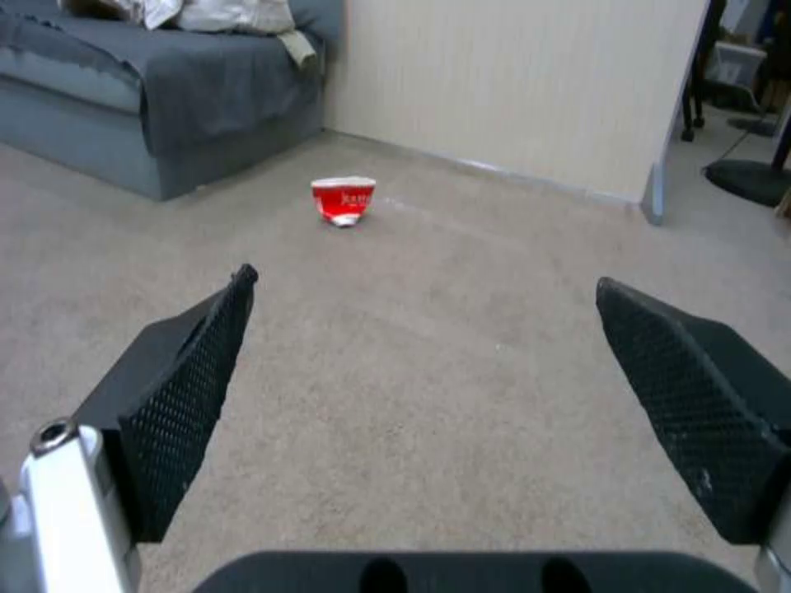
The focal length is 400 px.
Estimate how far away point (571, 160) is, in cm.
131.9
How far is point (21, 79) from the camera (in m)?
1.078
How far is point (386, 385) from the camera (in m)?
0.606
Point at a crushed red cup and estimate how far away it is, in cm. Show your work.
Position in the image: (343, 200)
Endpoints: (314, 201), (371, 201)
Size in the image = 371 - 314 = 57 px
Actual size ≈ 14.1 cm
Distance = focal length · actual size / size in the image = 400 · 14.1 / 57 = 98.9 cm
